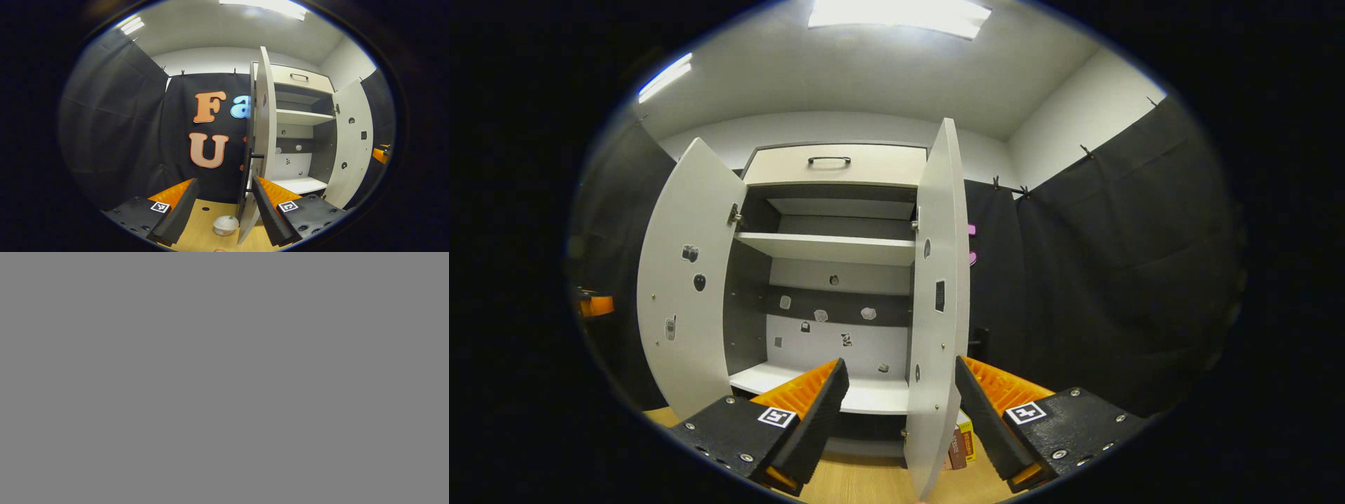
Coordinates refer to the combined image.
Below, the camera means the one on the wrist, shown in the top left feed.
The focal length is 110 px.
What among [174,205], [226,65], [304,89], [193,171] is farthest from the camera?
[226,65]

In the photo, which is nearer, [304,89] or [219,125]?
[304,89]

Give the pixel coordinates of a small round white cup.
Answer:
(226, 225)

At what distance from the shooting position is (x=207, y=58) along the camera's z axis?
1485 millimetres

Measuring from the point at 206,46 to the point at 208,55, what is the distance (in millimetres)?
478

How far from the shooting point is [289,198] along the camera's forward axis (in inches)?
2.60

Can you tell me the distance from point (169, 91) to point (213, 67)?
2.271ft

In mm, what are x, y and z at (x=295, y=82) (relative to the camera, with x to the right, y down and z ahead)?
(250, -181, 307)

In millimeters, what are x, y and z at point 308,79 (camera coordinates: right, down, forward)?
(320, -205, 292)

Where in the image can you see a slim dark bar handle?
(247, 169)

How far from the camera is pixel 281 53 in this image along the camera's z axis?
140.2 cm

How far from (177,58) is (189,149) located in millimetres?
1975

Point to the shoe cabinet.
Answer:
(298,115)

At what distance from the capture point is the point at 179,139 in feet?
2.133

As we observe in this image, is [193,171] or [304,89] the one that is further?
[193,171]

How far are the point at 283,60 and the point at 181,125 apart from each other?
1906mm

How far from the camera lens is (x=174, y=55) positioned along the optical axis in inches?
62.97

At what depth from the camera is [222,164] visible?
58.9 cm

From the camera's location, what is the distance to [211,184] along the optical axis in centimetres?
58.5

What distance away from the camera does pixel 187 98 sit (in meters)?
0.650
